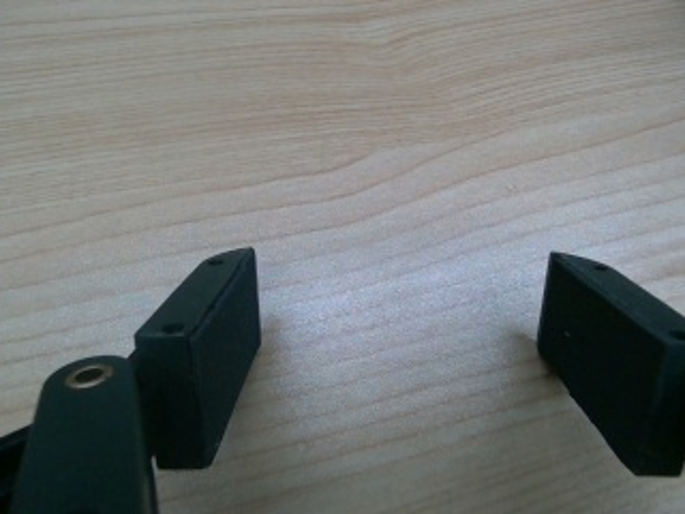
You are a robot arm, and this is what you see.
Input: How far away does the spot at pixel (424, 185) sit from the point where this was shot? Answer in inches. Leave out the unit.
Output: 5.3
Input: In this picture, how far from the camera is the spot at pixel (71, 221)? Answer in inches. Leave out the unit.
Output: 5.1
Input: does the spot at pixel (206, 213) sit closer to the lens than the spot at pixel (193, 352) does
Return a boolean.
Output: false
